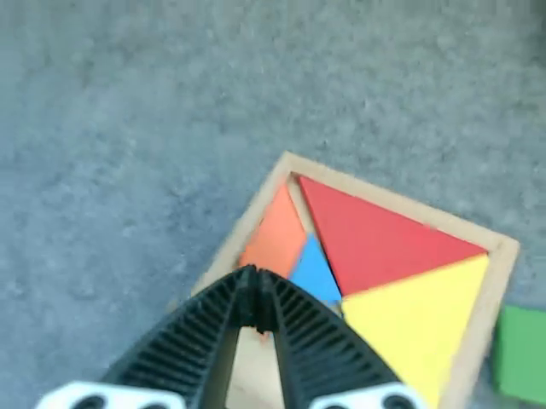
How far away does the yellow triangle seen at x=417, y=320 sit from the point where this was shot?
16.2 cm

distance camera the square wooden tray seen at x=257, y=208
19.4 cm

Depth estimate for the spot at pixel x=415, y=181, please.
20.1 cm

